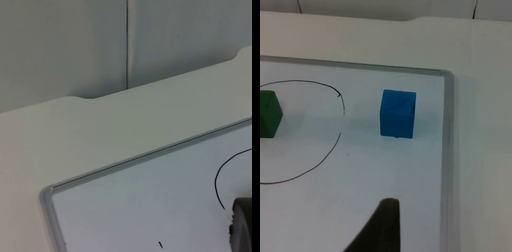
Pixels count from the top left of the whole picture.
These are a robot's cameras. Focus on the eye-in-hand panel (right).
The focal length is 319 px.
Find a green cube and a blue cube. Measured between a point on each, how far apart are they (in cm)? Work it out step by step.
Green cube: pixel (261, 119), depth ≈ 43.8 cm
Blue cube: pixel (398, 113), depth ≈ 44.2 cm
Offset across the image ≈ 18.6 cm
Depth offset = 44.2 - 43.8 = 0.4 cm
Straight-line distance = √(offset across the image² + depth offset²) = √(18.6² + 0.4²) = 18.6 cm
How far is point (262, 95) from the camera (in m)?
0.457
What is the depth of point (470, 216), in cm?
40.4
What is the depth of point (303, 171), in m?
0.435
